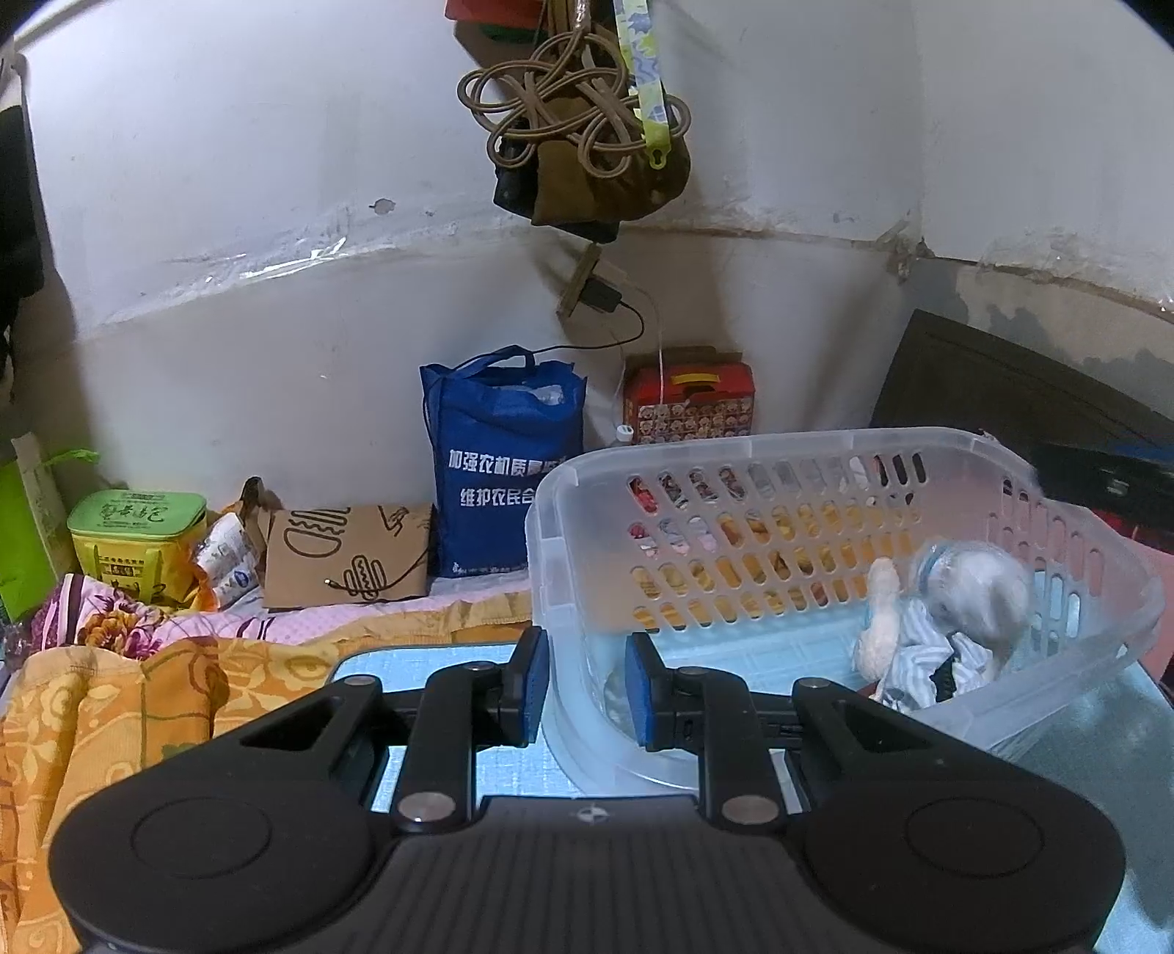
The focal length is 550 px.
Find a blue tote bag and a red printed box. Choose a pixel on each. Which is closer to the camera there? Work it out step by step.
Blue tote bag: pixel (500, 470), depth: about 86.3 cm
Red printed box: pixel (690, 404), depth: about 103.0 cm
Comparison: 86.3 < 103.0
Closer to the camera: blue tote bag
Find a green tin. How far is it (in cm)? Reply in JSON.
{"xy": [136, 539], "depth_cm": 69.0}
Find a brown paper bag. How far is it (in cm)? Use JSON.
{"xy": [345, 554], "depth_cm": 90.5}
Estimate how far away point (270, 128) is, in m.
0.60
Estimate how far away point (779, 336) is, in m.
1.07
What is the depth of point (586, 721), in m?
0.13
